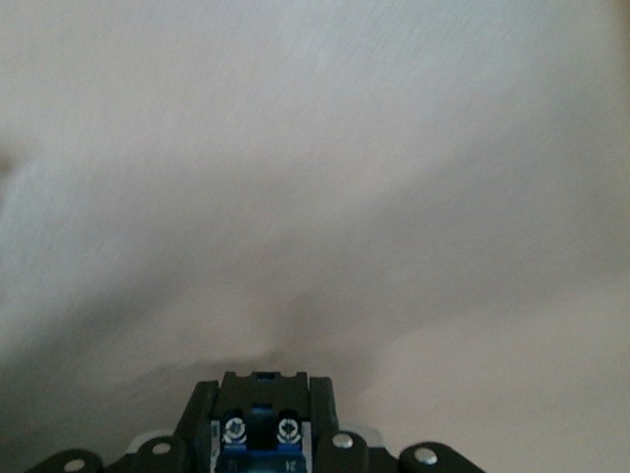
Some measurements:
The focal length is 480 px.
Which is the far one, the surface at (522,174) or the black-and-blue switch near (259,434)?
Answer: surface at (522,174)
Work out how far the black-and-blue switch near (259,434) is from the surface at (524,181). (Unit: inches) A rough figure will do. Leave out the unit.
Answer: 5
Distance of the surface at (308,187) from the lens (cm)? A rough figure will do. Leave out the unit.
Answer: 18
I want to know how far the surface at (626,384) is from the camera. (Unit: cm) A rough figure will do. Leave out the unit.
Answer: 22
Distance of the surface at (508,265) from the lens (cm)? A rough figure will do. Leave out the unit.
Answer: 20
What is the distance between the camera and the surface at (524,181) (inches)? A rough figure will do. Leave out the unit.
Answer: 8
